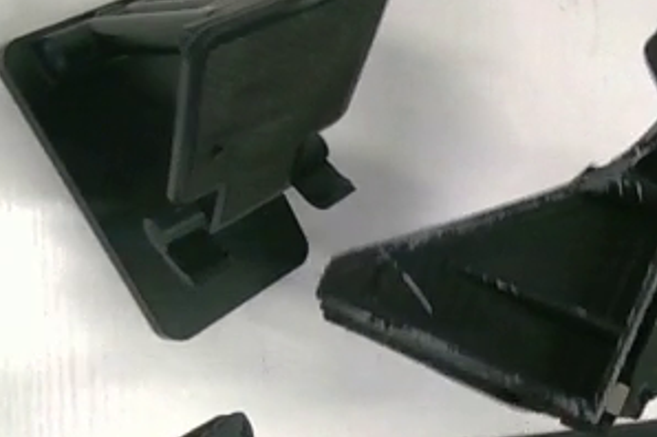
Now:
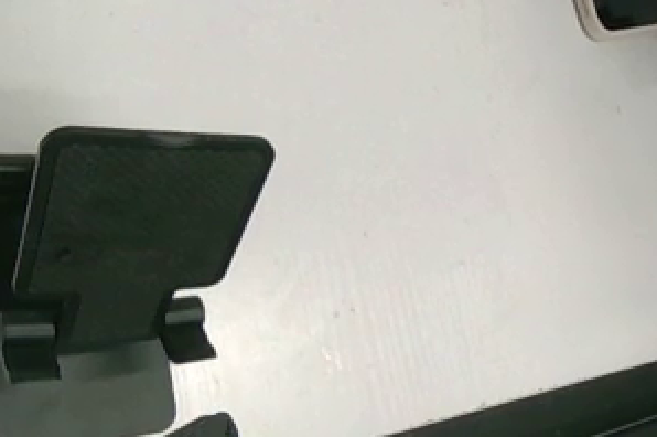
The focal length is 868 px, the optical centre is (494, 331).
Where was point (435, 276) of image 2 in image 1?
hidden
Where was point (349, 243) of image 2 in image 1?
hidden
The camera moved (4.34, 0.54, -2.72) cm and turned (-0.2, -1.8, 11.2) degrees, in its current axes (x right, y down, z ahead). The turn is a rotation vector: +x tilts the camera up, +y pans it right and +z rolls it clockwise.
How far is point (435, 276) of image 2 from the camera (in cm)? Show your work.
Match in image 1: hidden, so can't triangulate
Depth ≈ 46.2 cm
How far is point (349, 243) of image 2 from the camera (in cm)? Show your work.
Match in image 1: hidden, so can't triangulate
Depth ≈ 42.8 cm
